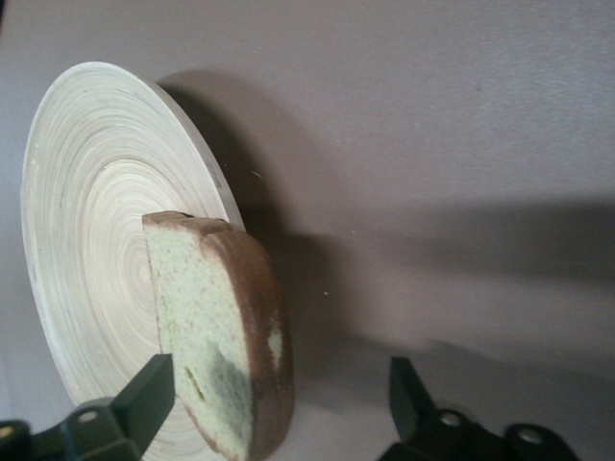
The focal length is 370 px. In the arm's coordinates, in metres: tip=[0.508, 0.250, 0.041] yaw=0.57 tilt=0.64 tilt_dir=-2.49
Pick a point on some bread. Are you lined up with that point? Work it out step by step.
Bread: at (216, 326)
Going straight down, the gripper lands at: (285, 367)
Offset right in the image ~ -0.017 m
Offset up in the image ~ 0.023 m
Image right, in the arm's axes = (cos(yaw), sin(yaw)) = (cos(0.57), sin(0.57)) = (0.842, 0.540)
Image up, in the arm's axes = (-sin(yaw), cos(yaw)) = (-0.540, 0.842)
Move = offset right * image right + offset up * image up = -0.017 * (0.842, 0.540) + 0.023 * (-0.540, 0.842) = (-0.027, 0.010) m
New position = tip + move = (0.508, 0.250) + (-0.027, 0.010) = (0.481, 0.260) m
Length of the move = sqrt((-0.027)**2 + 0.010**2) = 0.029 m
Lined up (within 0.02 m)? 0.029 >= 0.02, so no
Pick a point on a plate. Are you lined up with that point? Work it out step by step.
Plate: at (95, 192)
Going straight down, the gripper lands at: (285, 367)
Offset right in the image ~ -0.219 m
Offset up in the image ~ 0.070 m
Image right, in the arm's axes = (cos(yaw), sin(yaw)) = (cos(0.57), sin(0.57)) = (0.842, 0.540)
Image up, in the arm's axes = (-sin(yaw), cos(yaw)) = (-0.540, 0.842)
Move = offset right * image right + offset up * image up = -0.219 * (0.842, 0.540) + 0.070 * (-0.540, 0.842) = (-0.222, -0.059) m
New position = tip + move = (0.508, 0.250) + (-0.222, -0.059) = (0.286, 0.191) m
Length of the move = sqrt((-0.222)**2 + (-0.059)**2) = 0.230 m
Lined up (within 0.02 m)? 0.230 >= 0.02, so no
